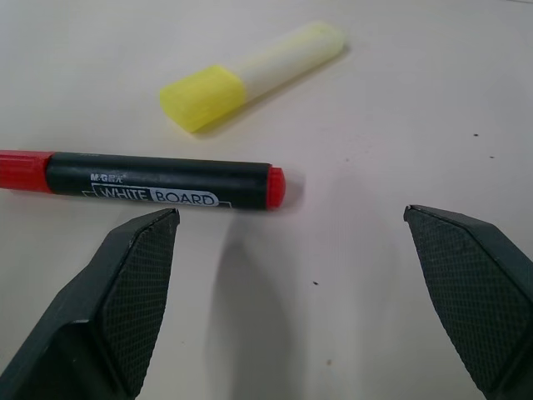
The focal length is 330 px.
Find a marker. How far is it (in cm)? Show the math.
Position in the image: (158, 181)
Edge pixels: (141, 201), (143, 157)
Size in pixels = √((143 − 141)² + (201 − 157)²) = 44 px
Physical size ≈ 1.7 cm
Depth = focal length × physical size / size in pixels = 330 × 1.7 / 44 = 12.8 cm
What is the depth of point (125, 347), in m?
0.063
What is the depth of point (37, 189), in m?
0.129
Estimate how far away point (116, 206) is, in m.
0.133
